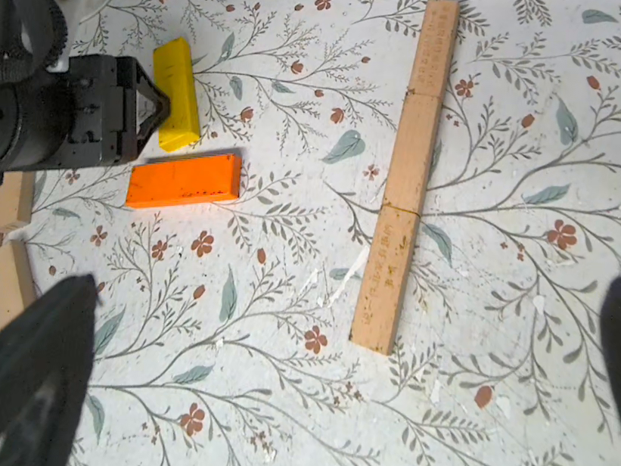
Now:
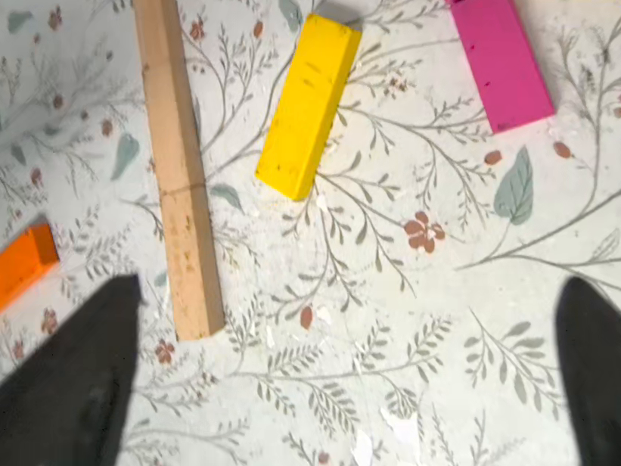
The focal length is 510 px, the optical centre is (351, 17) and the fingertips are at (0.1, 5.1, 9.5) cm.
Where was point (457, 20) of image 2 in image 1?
out of view
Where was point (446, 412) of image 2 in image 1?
out of view
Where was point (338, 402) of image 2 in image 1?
out of view
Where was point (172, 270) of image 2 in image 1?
[369, 275]
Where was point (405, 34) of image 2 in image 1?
out of view
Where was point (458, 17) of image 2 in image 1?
out of view
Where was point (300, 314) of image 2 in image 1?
[478, 389]
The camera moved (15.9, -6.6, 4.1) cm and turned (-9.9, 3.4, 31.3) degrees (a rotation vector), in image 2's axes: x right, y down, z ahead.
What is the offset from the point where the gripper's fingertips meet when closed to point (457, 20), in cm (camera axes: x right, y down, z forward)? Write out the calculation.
In image 1: out of view, so can't triangulate
Estimated depth ≈ 24.8 cm
Right of the camera = (x - centre x) · depth / focal length = (457 - 351) · 24.8 / 510 = 5.2 cm
Down from the camera = (y - centre y) · depth / focal length = (20 - 17) · 24.8 / 510 = 0.1 cm
From the fingertips = (right, down, depth) - fingertips = (5.2, 0.1, 24.8) - (0.1, 5.1, 9.5) = (5.1, -5.0, 15.3) cm
Between the fingers? no
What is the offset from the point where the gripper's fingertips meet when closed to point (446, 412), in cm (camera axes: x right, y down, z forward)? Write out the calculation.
In image 1: out of view, so can't triangulate
Estimated depth ≈ 23.7 cm
Right of the camera ≈ 4.5 cm
Down from the camera ≈ 17.2 cm
From the fingertips = (right, down, depth) - fingertips = (4.5, 17.2, 23.7) - (0.1, 5.1, 9.5) = (4.4, 12.1, 14.2) cm
Between the fingers? no
